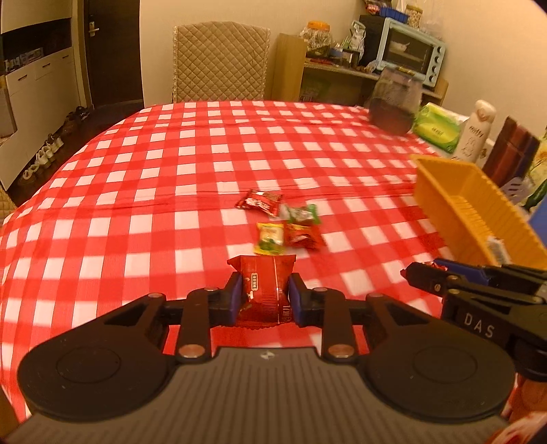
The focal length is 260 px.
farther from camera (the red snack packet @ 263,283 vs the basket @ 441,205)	the basket
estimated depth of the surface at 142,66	107.6 centimeters
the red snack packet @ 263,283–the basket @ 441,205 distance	29.5 centimeters
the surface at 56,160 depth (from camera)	162.3 centimeters
